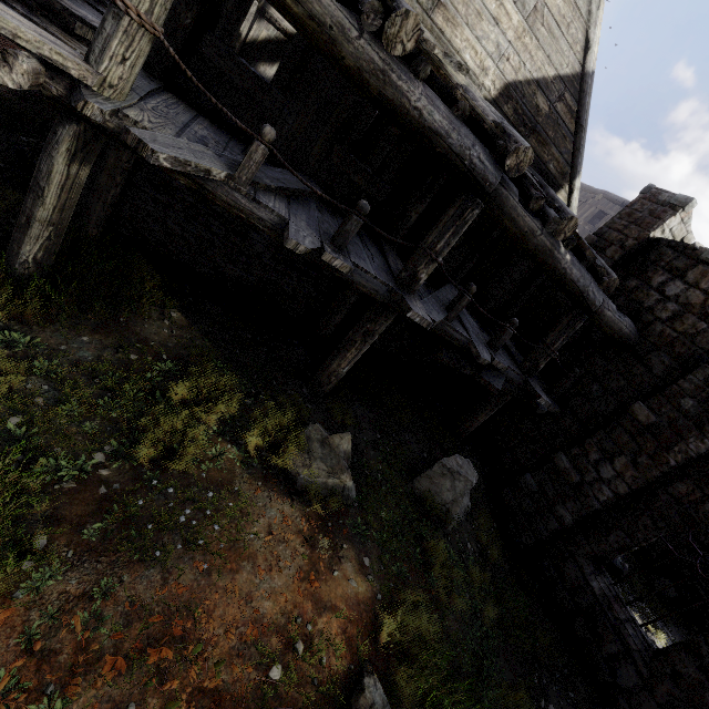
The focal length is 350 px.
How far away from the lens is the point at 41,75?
3.43 metres

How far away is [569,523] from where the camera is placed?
7.90 meters

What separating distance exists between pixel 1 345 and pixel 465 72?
7649mm

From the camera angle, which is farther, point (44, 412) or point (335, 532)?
point (335, 532)

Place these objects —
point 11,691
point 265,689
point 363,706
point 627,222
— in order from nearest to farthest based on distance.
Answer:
point 11,691, point 265,689, point 363,706, point 627,222

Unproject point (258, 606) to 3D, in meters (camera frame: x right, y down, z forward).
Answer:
(-0.97, 2.56, 3.60)

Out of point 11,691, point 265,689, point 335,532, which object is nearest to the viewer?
point 11,691

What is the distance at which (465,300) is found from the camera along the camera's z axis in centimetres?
662

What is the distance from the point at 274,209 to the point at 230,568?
4.27m

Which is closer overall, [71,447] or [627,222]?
[71,447]

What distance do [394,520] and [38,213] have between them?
6.24 metres

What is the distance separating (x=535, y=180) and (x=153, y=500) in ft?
25.9

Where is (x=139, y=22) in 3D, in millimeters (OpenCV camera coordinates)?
(-2120, -3265, 3488)

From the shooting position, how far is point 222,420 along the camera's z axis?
5.17 m

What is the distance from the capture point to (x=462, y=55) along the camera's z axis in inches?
251

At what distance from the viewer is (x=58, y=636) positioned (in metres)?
2.71

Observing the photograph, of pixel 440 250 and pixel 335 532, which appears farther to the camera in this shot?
pixel 440 250

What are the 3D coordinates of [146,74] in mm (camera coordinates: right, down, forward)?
(-2930, -3945, 5000)

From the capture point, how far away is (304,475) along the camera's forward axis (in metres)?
4.98

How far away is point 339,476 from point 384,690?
2360 mm

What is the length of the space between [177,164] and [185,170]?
0.38 feet

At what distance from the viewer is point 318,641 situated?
12.1ft

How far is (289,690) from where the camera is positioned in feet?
10.7
